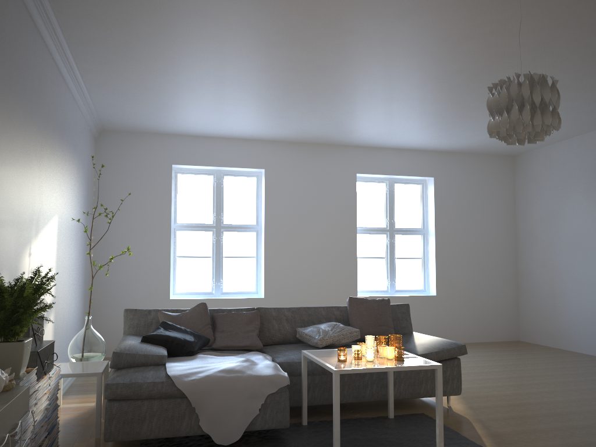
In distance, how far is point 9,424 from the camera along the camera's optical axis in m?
1.91

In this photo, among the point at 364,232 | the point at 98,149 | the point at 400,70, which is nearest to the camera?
the point at 400,70

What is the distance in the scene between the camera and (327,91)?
197 inches

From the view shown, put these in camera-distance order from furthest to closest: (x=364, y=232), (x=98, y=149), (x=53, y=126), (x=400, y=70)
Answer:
(x=364, y=232) > (x=98, y=149) > (x=400, y=70) > (x=53, y=126)

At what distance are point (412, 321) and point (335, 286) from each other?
1.25 meters

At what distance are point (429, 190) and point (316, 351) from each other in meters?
4.72

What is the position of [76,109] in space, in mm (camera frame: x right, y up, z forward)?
(-2160, 1195, 5032)

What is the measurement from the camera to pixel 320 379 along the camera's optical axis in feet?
12.2

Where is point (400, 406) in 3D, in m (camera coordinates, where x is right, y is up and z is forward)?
(0.80, -1.36, 4.02)

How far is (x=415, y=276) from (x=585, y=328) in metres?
2.26

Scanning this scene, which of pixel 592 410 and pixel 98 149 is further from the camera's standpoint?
pixel 98 149

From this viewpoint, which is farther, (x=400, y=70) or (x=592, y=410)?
(x=400, y=70)

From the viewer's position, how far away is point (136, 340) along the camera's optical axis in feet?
12.1

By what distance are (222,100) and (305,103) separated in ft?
2.81

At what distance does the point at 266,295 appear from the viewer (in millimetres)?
6795

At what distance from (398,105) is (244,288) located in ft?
10.4

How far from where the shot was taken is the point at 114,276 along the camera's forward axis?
6.34 meters

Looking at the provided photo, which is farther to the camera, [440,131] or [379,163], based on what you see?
[379,163]

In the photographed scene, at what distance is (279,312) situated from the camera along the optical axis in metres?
4.51

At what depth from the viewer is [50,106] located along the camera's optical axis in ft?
12.8

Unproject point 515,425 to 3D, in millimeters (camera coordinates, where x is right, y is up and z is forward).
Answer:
(1497, -1329, 3544)

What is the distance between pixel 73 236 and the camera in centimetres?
500

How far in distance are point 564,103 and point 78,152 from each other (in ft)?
16.5
